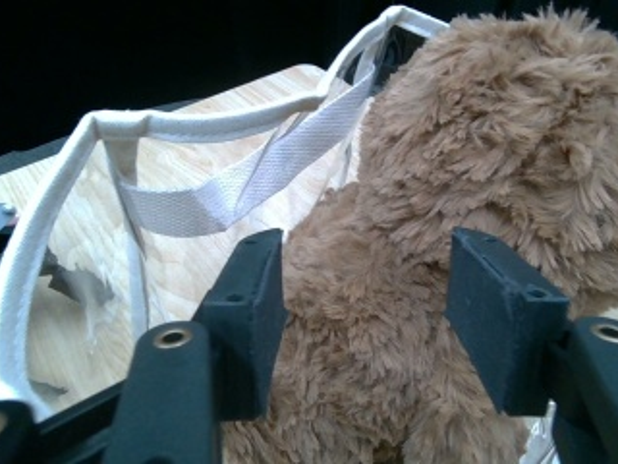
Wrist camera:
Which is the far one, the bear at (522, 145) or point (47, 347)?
point (47, 347)
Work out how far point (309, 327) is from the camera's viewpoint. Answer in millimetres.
around 168 mm
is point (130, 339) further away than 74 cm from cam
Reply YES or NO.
NO
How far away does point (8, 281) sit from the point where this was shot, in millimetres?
around 105 mm
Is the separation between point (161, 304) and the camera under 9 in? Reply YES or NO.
NO
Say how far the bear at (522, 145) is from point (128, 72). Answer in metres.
around 1.390 m
